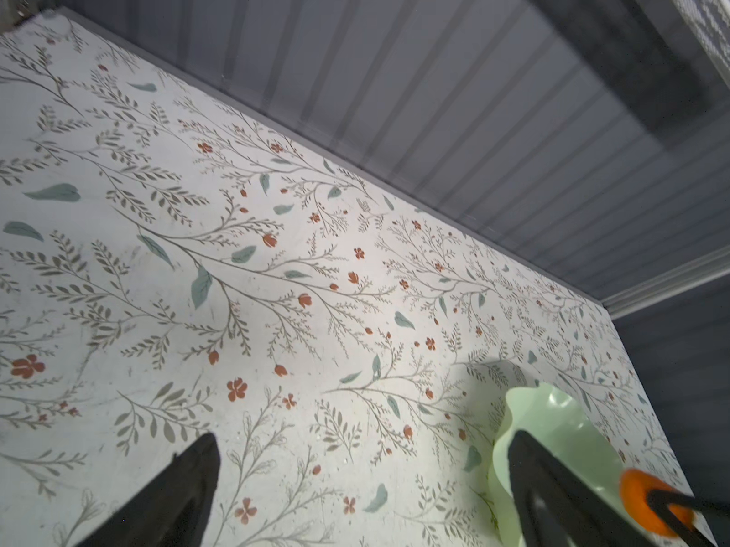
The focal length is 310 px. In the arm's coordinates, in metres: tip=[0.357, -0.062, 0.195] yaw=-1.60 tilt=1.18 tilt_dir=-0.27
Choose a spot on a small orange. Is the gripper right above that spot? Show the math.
Small orange: pixel (638, 483)
Where the gripper would land: (234, 495)
Gap right in the picture ≈ 0.347 m
Gap up in the picture ≈ 0.008 m
Picture right, in the arm's axes = (cos(yaw), sin(yaw)) = (cos(-1.60), sin(-1.60)) = (-0.029, -1.000)
Picture up, in the arm's axes = (-sin(yaw), cos(yaw)) = (1.000, -0.029)
Move = gap right · picture right + gap up · picture up = 0.347 · (-0.029, -1.000) + 0.008 · (1.000, -0.029) = (-0.002, -0.347) m
New position = tip + move = (0.357, -0.062) + (-0.002, -0.347) = (0.355, -0.409) m
Distance to move = √((-0.002)² + (-0.347)²) = 0.347 m
Lined up (within 0.02 m)? 0.347 ≥ 0.02, so no
